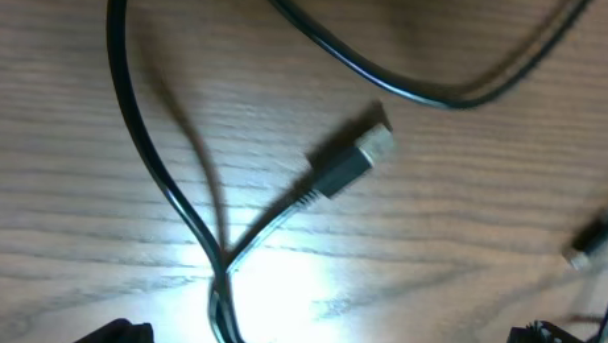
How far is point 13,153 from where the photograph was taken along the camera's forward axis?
148mm

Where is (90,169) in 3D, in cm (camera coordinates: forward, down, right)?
(15.3, 0.0, -7.3)

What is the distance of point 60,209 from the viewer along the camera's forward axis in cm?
15.5

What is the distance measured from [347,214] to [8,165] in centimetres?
12.0

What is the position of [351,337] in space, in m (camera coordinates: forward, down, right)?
(0.191, 0.076, 0.022)

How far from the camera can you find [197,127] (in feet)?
0.50

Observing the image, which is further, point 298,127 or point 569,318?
point 569,318

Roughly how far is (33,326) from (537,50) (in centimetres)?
22.1

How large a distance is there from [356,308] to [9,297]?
13.5 cm

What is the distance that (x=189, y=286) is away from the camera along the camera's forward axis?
0.17m

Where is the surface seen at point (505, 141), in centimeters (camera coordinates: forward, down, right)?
(17.1, -1.2, 8.3)

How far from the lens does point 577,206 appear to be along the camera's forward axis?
186 mm

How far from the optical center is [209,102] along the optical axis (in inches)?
5.95

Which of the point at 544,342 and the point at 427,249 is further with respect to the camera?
the point at 427,249

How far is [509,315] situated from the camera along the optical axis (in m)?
0.20

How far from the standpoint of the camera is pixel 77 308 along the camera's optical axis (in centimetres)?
16.7

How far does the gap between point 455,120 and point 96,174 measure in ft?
0.44

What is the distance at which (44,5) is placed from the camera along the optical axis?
0.448ft

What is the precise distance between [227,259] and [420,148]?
3.45 inches

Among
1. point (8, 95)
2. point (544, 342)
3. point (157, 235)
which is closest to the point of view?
point (544, 342)

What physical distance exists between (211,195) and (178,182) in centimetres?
1.3

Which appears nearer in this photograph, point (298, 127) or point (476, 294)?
point (298, 127)

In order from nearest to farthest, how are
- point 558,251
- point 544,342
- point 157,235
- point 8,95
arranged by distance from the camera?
point 544,342
point 8,95
point 157,235
point 558,251
